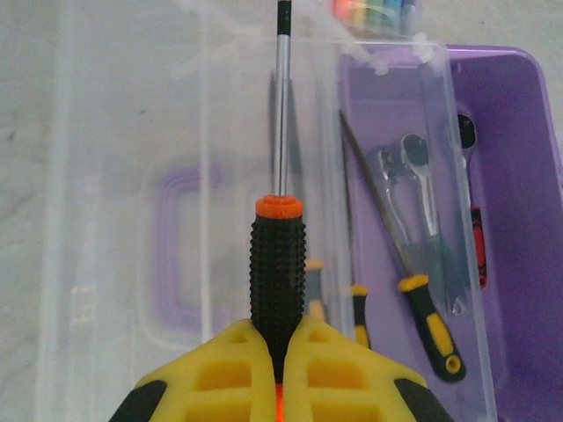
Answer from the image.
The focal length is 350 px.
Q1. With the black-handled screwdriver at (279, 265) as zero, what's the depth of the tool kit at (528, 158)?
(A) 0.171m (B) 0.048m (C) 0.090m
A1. (A) 0.171m

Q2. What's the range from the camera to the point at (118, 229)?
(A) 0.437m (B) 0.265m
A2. (B) 0.265m

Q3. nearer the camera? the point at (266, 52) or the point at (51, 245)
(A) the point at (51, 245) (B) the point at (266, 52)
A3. (A) the point at (51, 245)

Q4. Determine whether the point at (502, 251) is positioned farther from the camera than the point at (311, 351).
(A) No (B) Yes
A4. (B) Yes

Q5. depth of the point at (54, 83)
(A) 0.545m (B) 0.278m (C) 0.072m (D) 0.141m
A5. (B) 0.278m

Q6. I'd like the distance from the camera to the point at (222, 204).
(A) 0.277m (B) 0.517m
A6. (A) 0.277m

